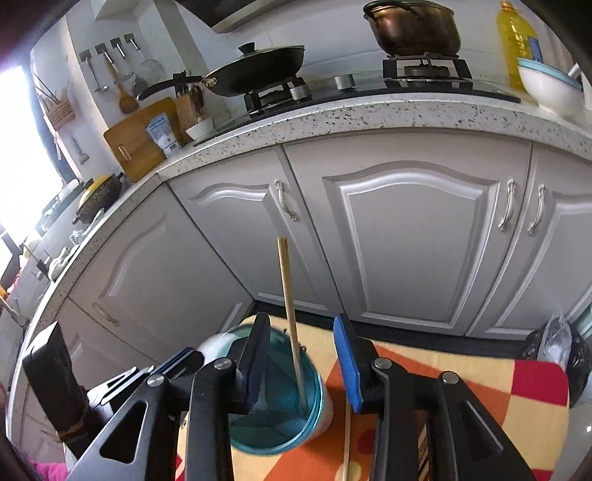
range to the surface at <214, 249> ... 32.3 in
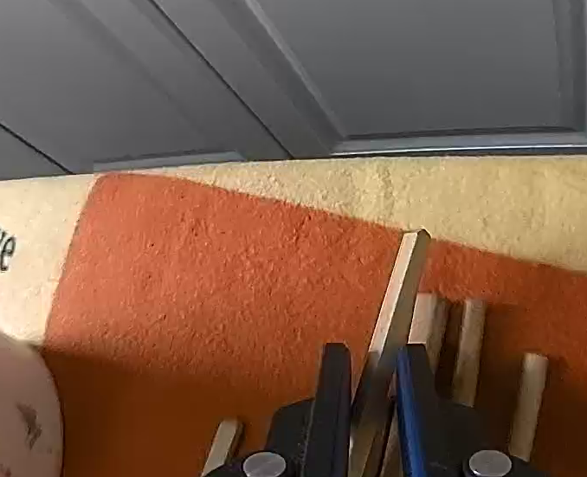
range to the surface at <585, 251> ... 4.9 in
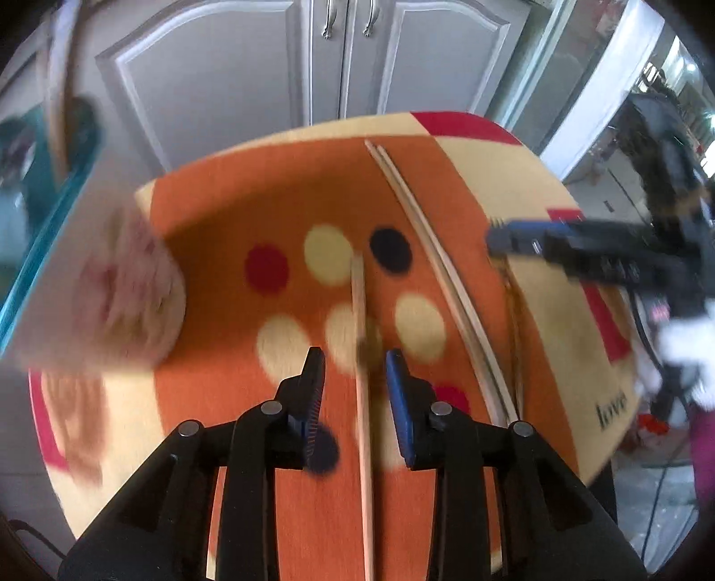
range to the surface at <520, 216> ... 7.9 in
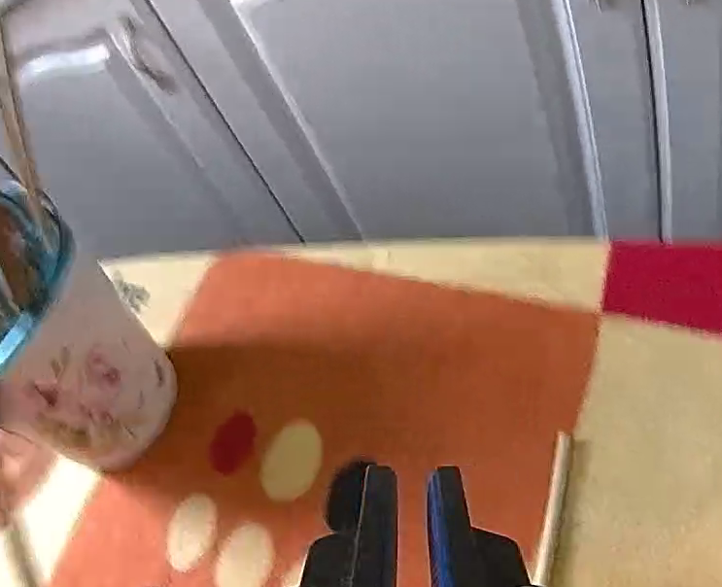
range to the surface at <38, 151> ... 30.2 in
